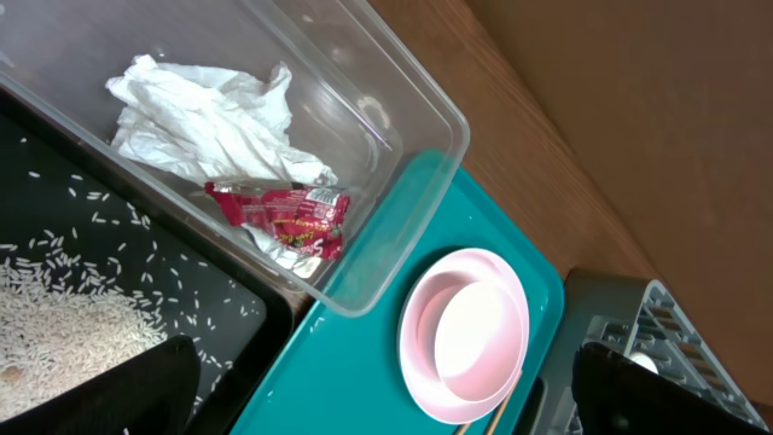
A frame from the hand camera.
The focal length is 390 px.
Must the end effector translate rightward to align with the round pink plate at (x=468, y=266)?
yes
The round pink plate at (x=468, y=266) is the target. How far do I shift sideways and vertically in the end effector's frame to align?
right: 8.8 centimetres / down: 16.7 centimetres
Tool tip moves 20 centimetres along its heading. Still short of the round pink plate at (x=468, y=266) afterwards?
yes
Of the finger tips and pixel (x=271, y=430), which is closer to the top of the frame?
the finger tips
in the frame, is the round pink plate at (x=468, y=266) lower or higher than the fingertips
higher
